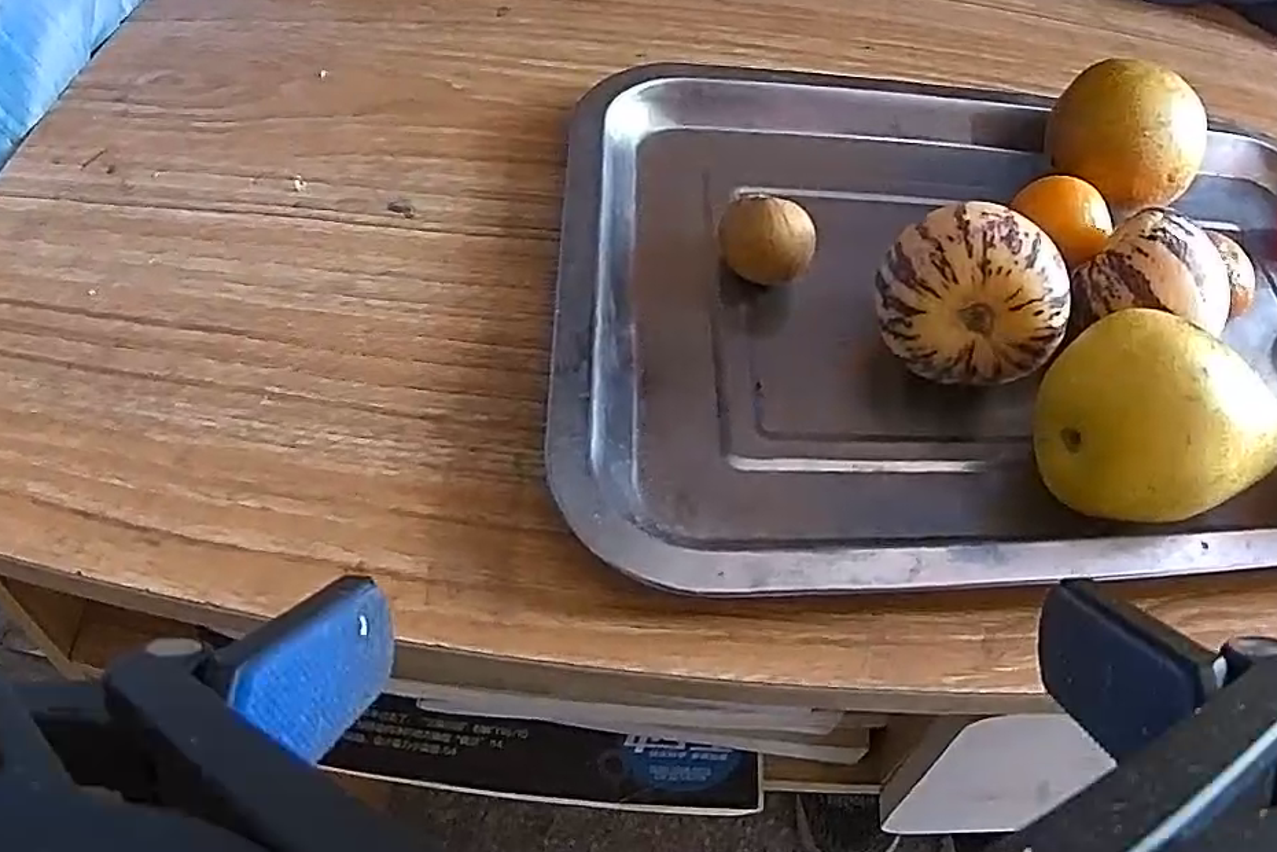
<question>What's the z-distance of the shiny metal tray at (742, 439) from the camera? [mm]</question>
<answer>264 millimeters.</answer>
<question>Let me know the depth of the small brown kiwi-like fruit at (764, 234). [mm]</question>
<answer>288 millimeters.</answer>
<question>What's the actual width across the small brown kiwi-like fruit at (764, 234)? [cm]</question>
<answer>2.8 centimeters.</answer>
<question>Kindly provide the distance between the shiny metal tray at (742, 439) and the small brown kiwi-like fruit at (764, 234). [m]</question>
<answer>0.061 meters.</answer>
